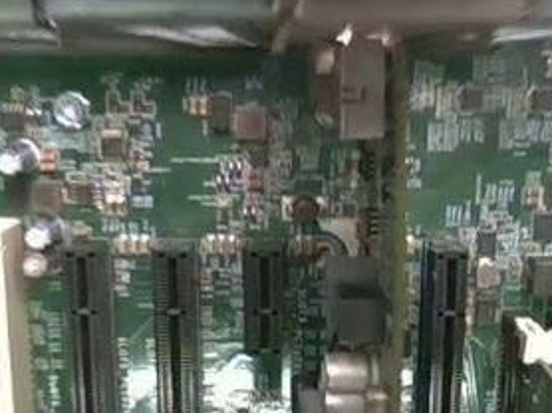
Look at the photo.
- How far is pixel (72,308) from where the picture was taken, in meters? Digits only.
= 0.181
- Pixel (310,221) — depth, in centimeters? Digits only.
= 18.0
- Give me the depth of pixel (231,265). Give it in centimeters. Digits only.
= 18.3
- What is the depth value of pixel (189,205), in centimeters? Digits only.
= 18.0
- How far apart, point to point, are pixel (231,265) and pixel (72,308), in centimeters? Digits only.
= 3.8
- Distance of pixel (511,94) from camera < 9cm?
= no
